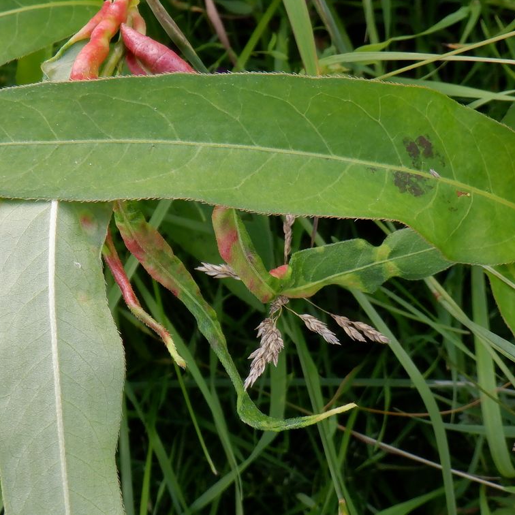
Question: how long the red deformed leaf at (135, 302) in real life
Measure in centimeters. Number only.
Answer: 2.3

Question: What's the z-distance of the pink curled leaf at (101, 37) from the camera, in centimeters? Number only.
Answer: 16.4

